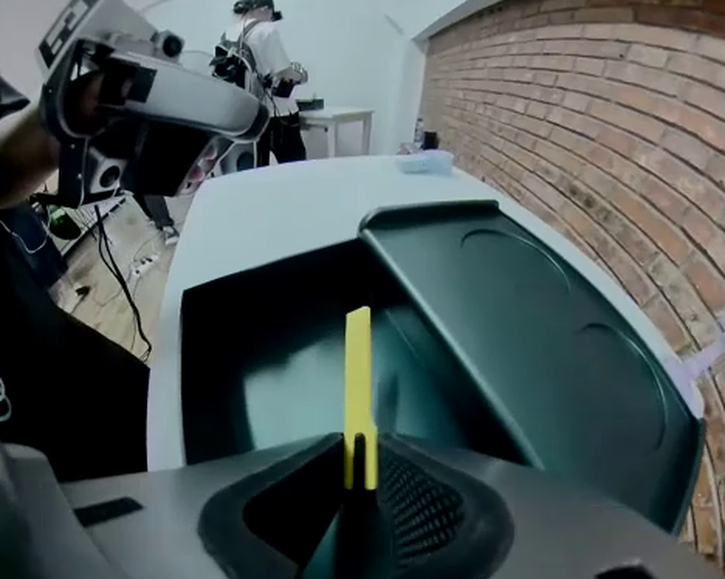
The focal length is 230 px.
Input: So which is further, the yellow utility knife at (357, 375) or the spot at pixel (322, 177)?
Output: The spot at pixel (322, 177).
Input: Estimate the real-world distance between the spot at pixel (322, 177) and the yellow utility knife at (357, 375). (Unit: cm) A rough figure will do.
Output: ~42cm.
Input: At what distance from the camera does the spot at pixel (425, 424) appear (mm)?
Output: ~128mm.
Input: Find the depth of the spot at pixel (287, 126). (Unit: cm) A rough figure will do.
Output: ~121cm.
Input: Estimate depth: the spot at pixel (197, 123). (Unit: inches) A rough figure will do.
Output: ~4in.
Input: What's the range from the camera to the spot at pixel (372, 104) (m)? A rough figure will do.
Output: ~1.82m.
